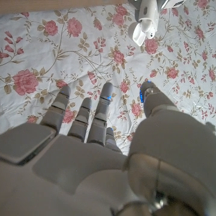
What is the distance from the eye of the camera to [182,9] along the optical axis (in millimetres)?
773

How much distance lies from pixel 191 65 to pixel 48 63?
758 mm

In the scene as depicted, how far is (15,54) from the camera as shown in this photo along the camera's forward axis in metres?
0.472

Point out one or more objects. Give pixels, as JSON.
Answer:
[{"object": "case", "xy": [138, 37]}]

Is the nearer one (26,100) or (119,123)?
(26,100)

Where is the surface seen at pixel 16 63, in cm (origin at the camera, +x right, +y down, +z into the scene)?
(-31.9, -14.2, 47.4)

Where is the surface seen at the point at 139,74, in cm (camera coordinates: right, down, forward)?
(15.4, -14.9, 65.3)

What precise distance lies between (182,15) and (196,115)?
53.3 centimetres

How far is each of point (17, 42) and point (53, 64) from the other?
12.9cm

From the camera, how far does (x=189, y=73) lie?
2.509 ft

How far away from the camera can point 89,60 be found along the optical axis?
22.40 inches

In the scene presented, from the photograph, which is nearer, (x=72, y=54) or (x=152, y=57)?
(x=72, y=54)

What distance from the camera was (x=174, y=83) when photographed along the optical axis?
726 millimetres

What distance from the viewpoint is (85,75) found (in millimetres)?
564

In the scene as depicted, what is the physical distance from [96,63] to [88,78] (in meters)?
0.071

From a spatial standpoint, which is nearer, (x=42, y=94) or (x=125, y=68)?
(x=42, y=94)

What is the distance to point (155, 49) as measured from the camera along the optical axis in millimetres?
688

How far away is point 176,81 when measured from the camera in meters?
0.730
